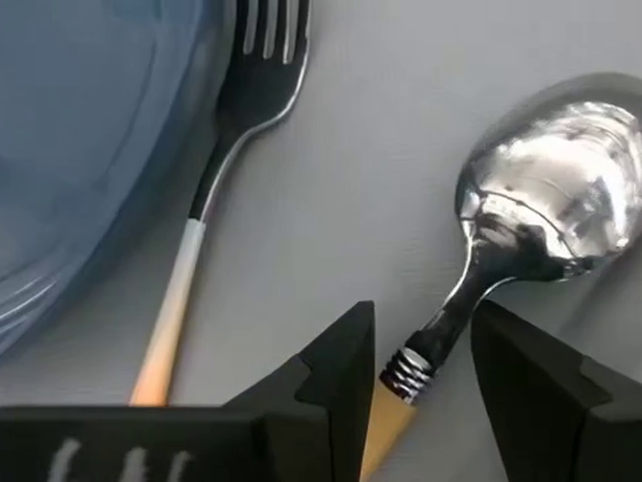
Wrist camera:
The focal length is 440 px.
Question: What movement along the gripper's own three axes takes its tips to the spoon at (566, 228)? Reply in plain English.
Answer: To get to the spoon at (566, 228): 2.7 centimetres right, 2.8 centimetres up and 1.2 centimetres back.

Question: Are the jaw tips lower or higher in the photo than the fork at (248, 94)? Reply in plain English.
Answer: The jaw tips are lower in the photo.

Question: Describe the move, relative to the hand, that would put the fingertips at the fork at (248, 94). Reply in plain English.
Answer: That's 4.6 centimetres left, 5.2 centimetres up and 2.7 centimetres forward.

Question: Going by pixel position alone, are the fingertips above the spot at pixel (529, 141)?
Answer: No.

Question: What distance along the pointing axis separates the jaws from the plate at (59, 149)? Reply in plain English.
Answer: Looks like 3.3 centimetres.

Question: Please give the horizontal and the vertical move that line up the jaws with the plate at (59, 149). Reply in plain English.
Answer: 10.5 centimetres left and 3.7 centimetres up.

